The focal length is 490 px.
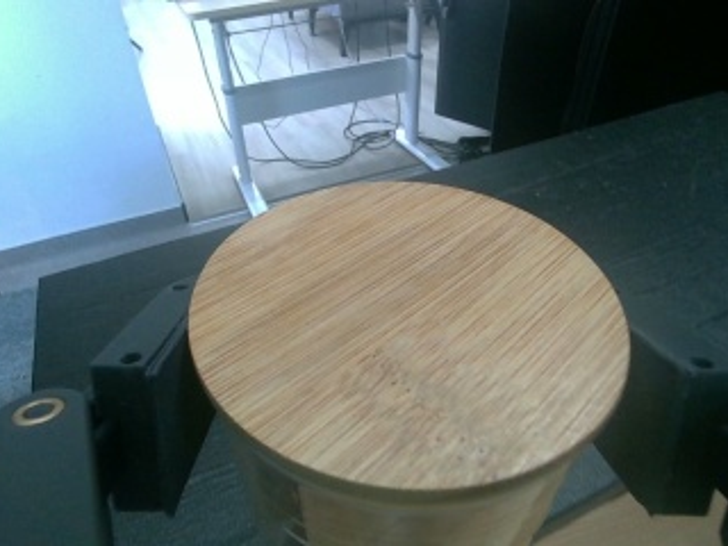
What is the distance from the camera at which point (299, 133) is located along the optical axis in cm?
229.2

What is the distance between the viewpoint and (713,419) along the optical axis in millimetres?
68

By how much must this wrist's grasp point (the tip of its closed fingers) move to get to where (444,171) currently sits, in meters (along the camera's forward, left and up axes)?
(0.200, -0.044, 0.070)

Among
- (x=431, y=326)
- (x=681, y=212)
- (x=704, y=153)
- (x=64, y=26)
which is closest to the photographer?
(x=431, y=326)

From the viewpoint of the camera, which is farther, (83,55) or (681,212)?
(83,55)

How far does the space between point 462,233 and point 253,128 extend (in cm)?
243.2

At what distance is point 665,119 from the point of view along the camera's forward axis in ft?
1.186

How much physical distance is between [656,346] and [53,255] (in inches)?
73.86

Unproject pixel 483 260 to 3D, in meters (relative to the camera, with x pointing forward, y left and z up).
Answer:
(0.072, -0.017, 0.002)

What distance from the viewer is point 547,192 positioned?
289mm

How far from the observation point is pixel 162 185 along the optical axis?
1637mm

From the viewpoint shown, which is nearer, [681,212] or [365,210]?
[365,210]

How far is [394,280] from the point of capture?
0.224ft

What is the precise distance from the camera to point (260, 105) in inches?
69.95

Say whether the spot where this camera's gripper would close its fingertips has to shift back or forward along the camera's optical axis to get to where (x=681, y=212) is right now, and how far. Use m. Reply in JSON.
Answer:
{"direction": "forward", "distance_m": 0.158}

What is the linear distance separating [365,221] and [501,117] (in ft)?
5.216

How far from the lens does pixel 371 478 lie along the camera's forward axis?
48 millimetres

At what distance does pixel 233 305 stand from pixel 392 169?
199.3 cm

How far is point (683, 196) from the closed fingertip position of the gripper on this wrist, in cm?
24.8

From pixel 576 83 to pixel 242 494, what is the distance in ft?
5.383

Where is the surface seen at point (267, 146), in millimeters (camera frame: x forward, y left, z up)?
(2202, 436, 569)

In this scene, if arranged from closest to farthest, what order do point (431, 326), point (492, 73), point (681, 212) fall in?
point (431, 326) < point (681, 212) < point (492, 73)

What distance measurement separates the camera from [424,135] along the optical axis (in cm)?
223.8

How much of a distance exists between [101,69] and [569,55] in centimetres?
134.9

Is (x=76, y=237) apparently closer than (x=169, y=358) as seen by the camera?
No

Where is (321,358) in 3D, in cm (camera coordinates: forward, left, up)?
(5.8, 0.5, -1.0)

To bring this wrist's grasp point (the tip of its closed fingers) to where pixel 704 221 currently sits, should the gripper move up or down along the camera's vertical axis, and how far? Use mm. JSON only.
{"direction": "up", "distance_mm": 33}
